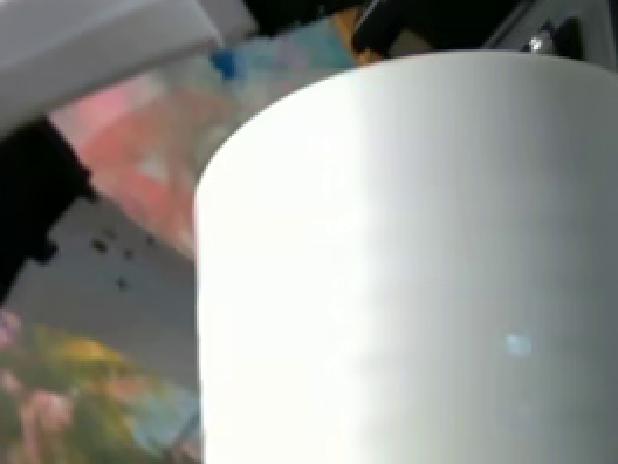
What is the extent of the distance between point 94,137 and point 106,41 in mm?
854

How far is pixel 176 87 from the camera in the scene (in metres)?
1.066

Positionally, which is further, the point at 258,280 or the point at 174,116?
the point at 174,116

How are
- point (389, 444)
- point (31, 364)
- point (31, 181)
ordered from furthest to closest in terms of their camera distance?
1. point (31, 364)
2. point (31, 181)
3. point (389, 444)

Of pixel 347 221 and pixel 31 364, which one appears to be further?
pixel 31 364

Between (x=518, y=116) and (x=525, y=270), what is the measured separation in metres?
0.017

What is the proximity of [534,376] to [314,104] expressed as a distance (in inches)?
1.47

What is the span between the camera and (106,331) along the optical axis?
416 mm

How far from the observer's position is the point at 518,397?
70 millimetres

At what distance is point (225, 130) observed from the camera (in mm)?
1082

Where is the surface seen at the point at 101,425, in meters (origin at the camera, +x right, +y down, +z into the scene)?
(-0.364, 0.350, 1.448)

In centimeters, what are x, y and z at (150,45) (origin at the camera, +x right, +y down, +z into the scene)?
(-5.5, -6.7, 28.9)

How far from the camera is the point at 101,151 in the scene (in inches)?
44.31

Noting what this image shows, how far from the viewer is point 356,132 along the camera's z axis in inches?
3.16

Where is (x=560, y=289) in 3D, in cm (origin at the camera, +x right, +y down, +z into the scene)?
(2.6, 0.6, 7.4)

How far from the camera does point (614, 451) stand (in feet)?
0.229

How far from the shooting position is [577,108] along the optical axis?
0.267 ft

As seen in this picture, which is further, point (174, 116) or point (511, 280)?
point (174, 116)

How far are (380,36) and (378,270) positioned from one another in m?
0.133

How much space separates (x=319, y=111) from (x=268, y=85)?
0.977 meters

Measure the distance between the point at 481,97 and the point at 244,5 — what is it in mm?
199

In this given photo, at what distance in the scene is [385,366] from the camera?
7.3 cm

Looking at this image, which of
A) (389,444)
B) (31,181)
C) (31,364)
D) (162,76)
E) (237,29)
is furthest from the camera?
(31,364)
